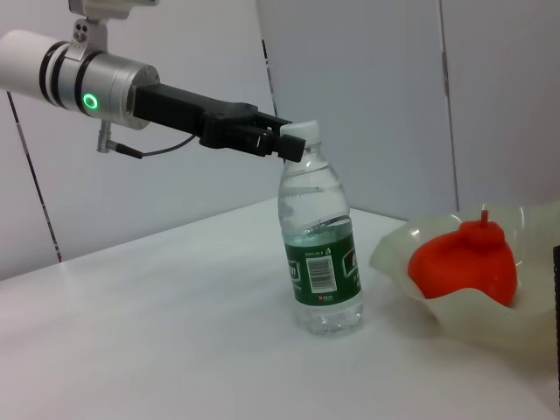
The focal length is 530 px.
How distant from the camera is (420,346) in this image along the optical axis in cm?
42.4

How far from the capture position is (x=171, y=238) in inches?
32.74

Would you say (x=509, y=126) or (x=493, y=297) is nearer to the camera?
(x=493, y=297)

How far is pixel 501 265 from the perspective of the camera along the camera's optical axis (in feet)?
1.442

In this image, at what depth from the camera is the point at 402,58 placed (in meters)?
0.634

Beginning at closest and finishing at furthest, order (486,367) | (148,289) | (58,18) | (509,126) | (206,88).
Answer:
(486,367)
(509,126)
(148,289)
(58,18)
(206,88)

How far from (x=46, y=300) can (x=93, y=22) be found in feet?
1.217

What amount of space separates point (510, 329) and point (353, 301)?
12.6 cm

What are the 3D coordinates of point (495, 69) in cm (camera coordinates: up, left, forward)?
(14.0, -20.8, 53.1)

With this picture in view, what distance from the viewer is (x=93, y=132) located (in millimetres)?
807

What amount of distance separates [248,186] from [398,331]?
1.771ft

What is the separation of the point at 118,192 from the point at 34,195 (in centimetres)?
11.9

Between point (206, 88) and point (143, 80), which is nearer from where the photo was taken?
point (143, 80)

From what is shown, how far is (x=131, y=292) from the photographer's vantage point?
641 millimetres

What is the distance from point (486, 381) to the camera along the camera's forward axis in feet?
1.208

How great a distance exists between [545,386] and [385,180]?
16.22 inches

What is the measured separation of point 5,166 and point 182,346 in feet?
1.463

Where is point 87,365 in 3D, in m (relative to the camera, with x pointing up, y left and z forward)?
(-0.141, 0.180, 0.487)

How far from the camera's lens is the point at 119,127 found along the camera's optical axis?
0.823 metres

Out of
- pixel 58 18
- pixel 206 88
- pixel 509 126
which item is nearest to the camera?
pixel 509 126

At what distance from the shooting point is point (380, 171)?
736 mm

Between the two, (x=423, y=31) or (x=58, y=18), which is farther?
(x=58, y=18)

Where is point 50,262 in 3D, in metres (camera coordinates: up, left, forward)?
(-0.078, 0.357, 0.809)
